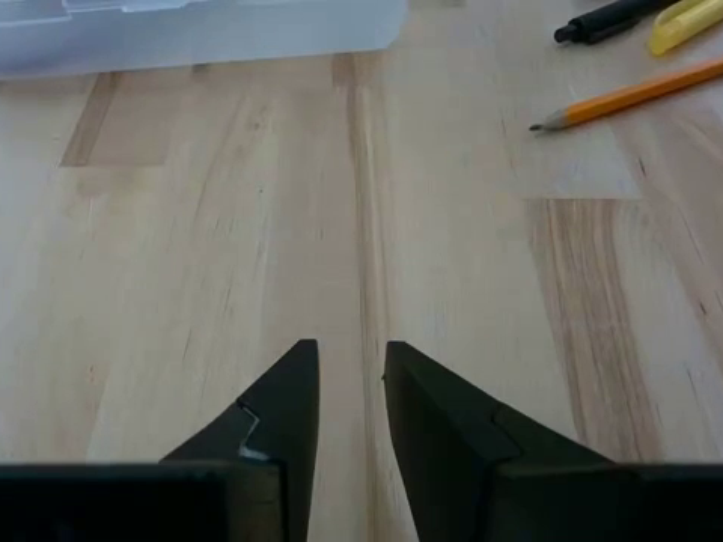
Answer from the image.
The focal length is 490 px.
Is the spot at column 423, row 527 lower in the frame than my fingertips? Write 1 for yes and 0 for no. 1
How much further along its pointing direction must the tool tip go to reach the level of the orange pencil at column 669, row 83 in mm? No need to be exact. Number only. 120
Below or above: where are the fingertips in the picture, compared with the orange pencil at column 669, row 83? below
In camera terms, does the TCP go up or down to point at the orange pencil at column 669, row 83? up
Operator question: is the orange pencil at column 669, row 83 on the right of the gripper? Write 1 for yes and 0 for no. 1
